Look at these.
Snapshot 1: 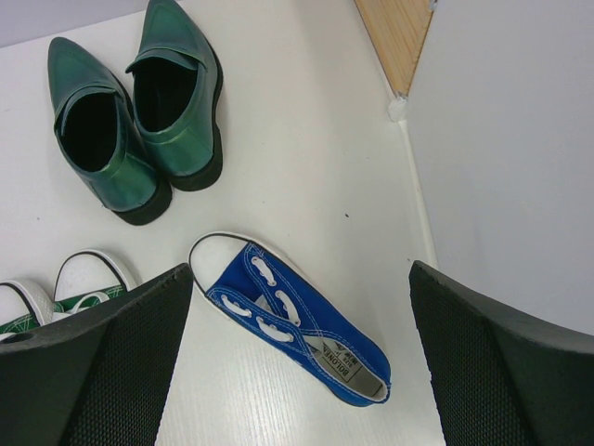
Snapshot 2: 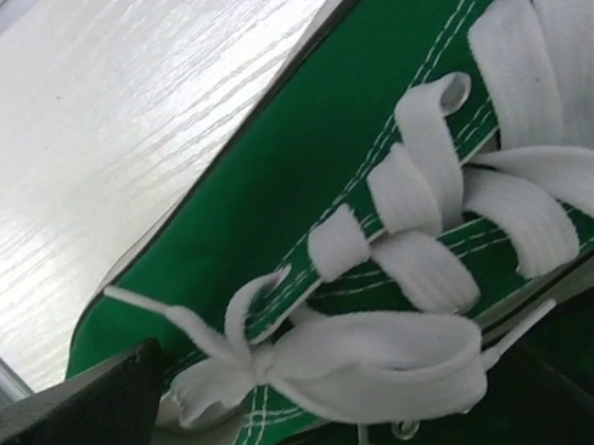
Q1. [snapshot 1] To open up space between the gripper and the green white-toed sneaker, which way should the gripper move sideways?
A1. Right

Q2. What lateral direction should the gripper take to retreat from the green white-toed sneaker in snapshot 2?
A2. Left

